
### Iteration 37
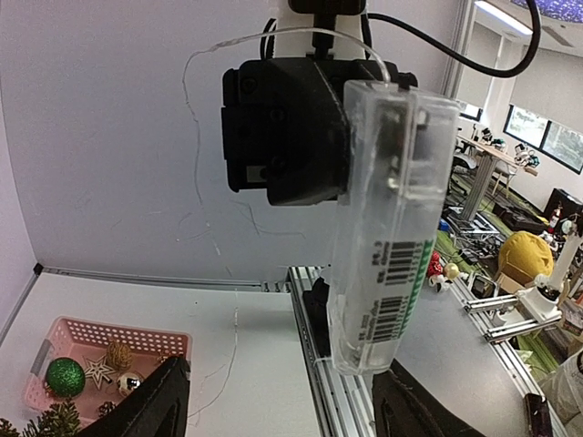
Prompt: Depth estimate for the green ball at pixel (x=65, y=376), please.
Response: Roughly 40.4 centimeters.

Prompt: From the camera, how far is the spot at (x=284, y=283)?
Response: I'd estimate 86.5 centimeters.

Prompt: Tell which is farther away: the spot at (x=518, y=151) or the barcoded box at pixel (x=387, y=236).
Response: the spot at (x=518, y=151)

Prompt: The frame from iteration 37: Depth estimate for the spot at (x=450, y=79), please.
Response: I'd estimate 62.1 centimeters.

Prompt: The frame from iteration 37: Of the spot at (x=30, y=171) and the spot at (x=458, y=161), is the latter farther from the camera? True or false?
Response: True


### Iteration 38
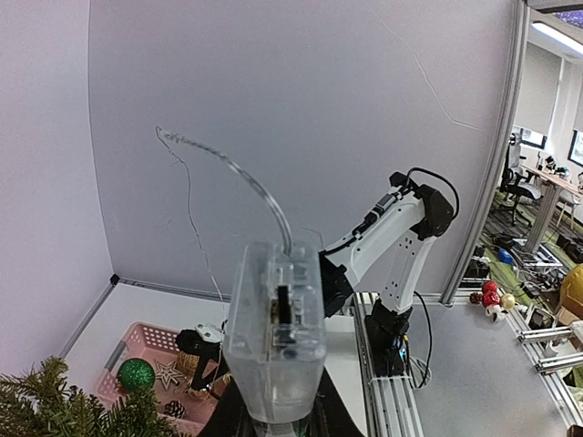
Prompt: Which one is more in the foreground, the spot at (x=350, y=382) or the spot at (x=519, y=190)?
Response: The spot at (x=350, y=382) is closer to the camera.

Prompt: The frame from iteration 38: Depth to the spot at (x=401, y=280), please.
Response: Roughly 58.8 centimeters from the viewpoint.

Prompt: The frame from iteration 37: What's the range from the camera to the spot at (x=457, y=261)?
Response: 256.1 centimeters.


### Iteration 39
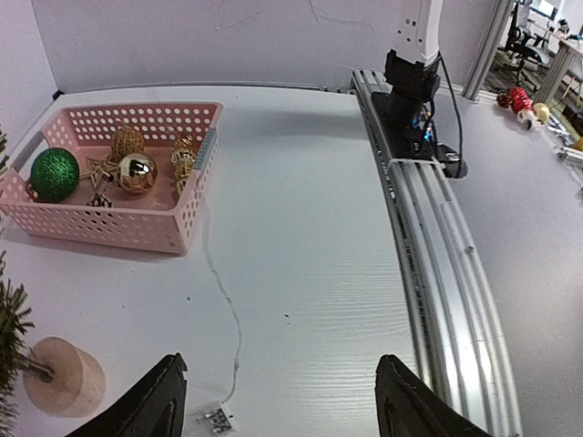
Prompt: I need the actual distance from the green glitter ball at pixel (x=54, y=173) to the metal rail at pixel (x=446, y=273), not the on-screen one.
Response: That's roughly 52.7 centimeters.


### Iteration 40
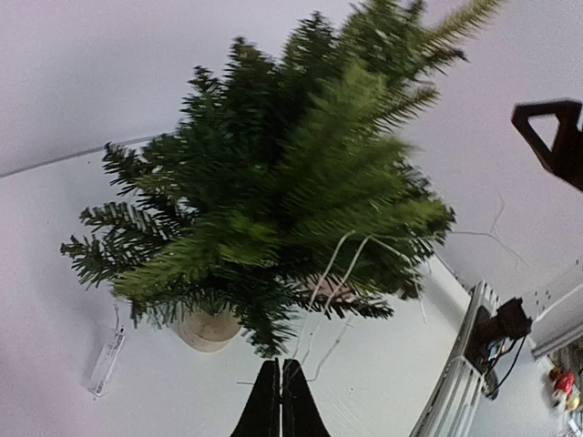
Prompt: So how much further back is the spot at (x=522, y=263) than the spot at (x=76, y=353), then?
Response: 36.5 centimeters, approximately.

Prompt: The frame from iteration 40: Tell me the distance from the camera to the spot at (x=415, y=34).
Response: About 14.7 centimeters.

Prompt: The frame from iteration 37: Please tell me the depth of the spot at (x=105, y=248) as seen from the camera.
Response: It's roughly 71.4 centimeters from the lens.

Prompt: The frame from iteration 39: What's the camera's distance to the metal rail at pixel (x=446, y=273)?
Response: It's 33.7 centimeters away.

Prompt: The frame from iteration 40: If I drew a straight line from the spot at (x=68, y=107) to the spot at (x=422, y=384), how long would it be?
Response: About 76.2 centimeters apart.

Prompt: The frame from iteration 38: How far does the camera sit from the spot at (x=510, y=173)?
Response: Depth: 358.9 centimeters.

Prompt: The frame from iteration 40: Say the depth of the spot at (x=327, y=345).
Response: About 43.9 centimeters from the camera.

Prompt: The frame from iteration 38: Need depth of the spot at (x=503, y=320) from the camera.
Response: 78.1 centimeters or so.

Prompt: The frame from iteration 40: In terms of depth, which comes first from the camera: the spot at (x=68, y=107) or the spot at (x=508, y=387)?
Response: The spot at (x=68, y=107) is closer to the camera.

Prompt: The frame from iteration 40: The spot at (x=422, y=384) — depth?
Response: Depth: 45.4 centimeters.

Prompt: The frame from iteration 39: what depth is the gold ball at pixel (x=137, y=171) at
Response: 37.1 centimeters or so.

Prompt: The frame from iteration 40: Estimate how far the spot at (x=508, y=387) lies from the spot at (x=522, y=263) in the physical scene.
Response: 32.2 centimeters

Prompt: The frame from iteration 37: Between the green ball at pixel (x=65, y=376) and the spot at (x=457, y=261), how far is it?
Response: It's about 295.8 centimeters.

